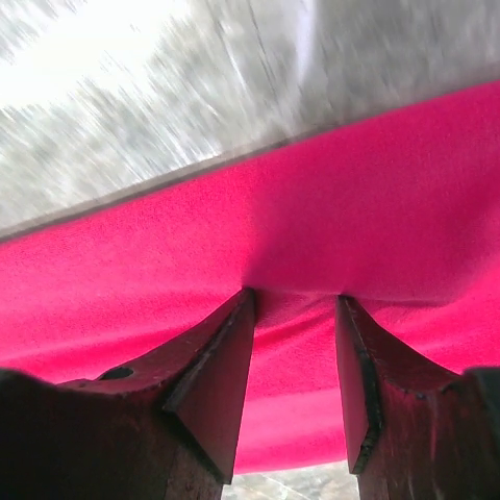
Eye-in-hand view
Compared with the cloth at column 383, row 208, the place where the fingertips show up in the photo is lower.
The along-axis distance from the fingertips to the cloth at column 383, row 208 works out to 0.8cm.
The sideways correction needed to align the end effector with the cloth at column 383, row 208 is 2.8cm right.
